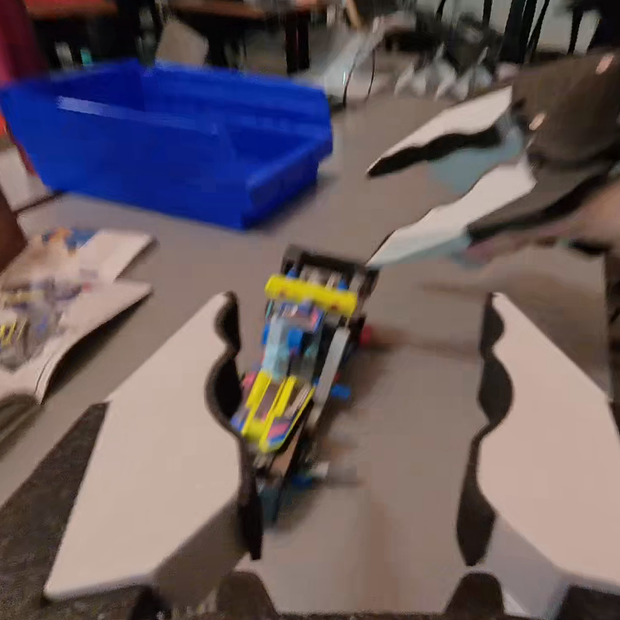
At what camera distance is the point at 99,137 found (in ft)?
1.600

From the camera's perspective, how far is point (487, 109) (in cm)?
27.0

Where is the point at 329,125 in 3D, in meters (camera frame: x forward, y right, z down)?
(0.587, 0.031, -0.226)

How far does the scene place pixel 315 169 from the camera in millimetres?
598

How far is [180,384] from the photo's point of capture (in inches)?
3.85

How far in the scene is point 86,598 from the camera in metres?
0.060

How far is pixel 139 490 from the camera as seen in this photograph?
75mm

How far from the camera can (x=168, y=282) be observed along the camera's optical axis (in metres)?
0.413

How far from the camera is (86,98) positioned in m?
0.611

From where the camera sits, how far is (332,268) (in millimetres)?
296
